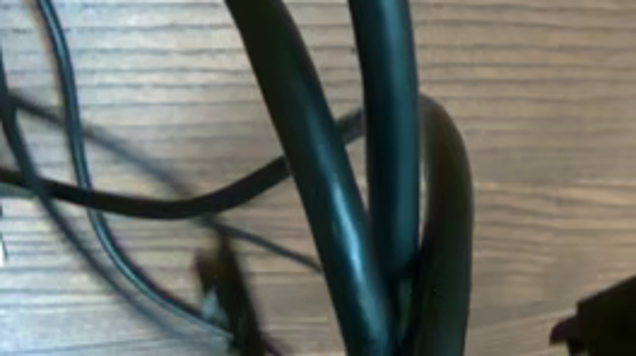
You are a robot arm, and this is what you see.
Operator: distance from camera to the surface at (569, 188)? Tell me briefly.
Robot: The surface at (569, 188) is at a depth of 44.4 centimeters.
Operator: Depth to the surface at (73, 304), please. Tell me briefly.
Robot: The surface at (73, 304) sits 33.7 centimeters from the camera.
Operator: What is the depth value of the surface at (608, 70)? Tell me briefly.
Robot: The surface at (608, 70) appears at a camera distance of 43.7 centimeters.
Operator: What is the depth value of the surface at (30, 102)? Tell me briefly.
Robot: In camera coordinates, the surface at (30, 102) has a depth of 31.2 centimeters.
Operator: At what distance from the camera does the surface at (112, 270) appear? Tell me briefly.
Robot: The range from the camera to the surface at (112, 270) is 34.1 centimeters.
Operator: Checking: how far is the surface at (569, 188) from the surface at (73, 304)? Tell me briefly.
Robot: The distance of the surface at (569, 188) from the surface at (73, 304) is about 27.3 centimeters.
